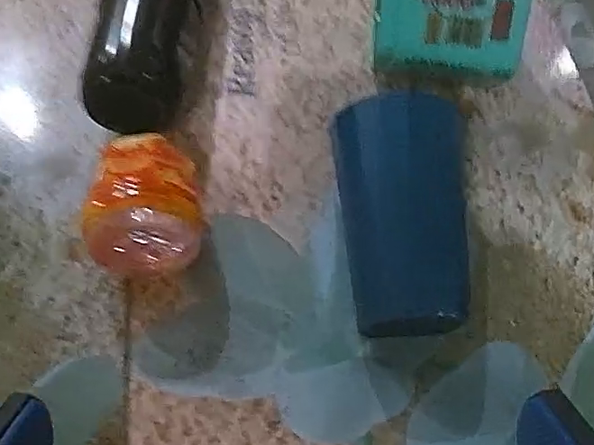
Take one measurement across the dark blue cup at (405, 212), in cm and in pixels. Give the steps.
True size ≈ 6.2 cm
Endpoints: (342, 216), (464, 210)
Size in pixels = √((464 - 342)² + (216 - 210)²) = 122 px
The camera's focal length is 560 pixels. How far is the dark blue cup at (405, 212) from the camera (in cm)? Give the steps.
Distance from the camera = focal length × true size / size in pixels = 560 × 6.2 / 122 = 28.5 cm
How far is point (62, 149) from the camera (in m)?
0.35
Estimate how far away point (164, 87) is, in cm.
31.1
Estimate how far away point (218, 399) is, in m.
0.28
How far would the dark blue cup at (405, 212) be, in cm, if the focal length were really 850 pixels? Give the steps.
Distance from the camera = focal length × true size / size in pixels = 850 × 6.2 / 122 = 43.2 cm
